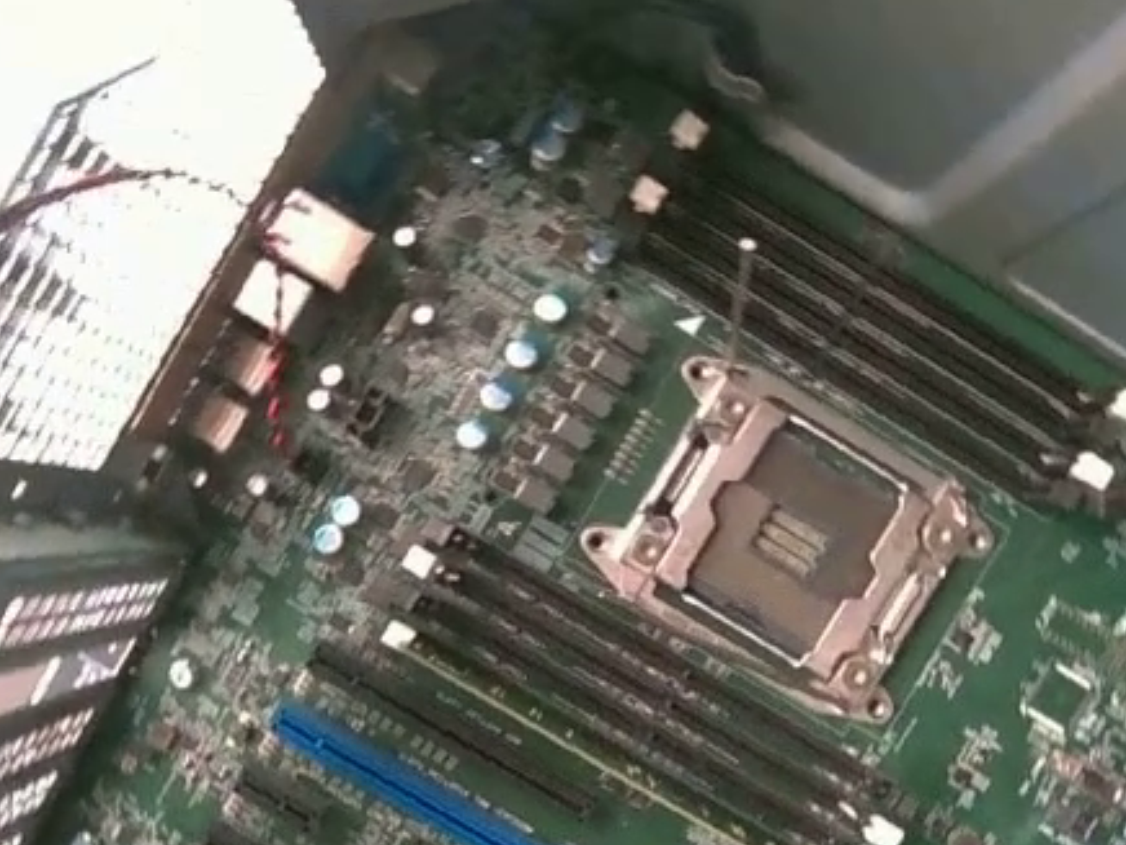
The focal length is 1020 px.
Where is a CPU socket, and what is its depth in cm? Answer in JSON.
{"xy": [788, 538], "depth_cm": 29.3}
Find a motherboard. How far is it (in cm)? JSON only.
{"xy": [667, 536], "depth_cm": 29.1}
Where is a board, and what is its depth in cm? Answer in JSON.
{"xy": [1057, 719], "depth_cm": 29.9}
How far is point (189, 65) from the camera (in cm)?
19.1
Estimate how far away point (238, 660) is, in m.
0.293
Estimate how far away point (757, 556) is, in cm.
29.1
